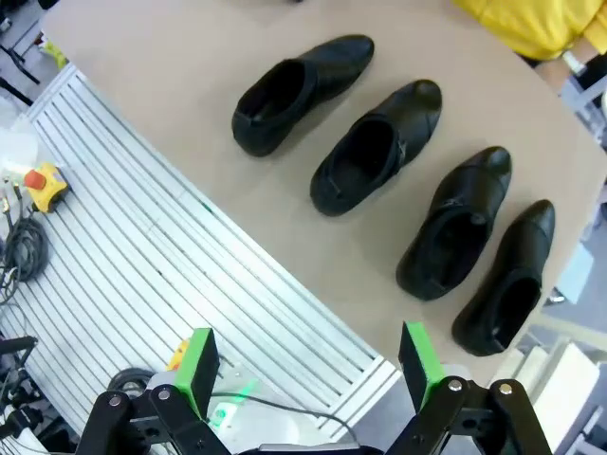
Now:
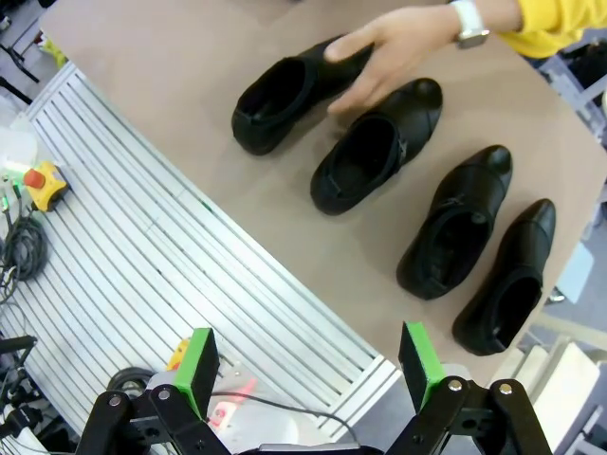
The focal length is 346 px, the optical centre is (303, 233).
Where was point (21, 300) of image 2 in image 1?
[21, 300]
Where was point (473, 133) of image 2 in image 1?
[473, 134]
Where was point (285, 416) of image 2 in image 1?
[284, 417]
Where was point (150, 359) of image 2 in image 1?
[150, 360]
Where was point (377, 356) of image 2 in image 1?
[377, 357]
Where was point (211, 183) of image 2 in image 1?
[212, 185]
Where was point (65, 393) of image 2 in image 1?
[66, 394]
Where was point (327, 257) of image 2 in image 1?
[327, 258]
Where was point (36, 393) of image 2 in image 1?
[37, 394]
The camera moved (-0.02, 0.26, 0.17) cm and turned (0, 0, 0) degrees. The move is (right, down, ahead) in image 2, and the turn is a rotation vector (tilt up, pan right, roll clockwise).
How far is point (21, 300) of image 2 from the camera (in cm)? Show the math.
Same point in image 1: (21, 300)
Lens distortion: too large to triangulate
Estimated depth ≈ 59.5 cm
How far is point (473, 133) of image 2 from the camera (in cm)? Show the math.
Same point in image 1: (473, 134)
Lens distortion: too large to triangulate
Estimated depth ≈ 49.5 cm
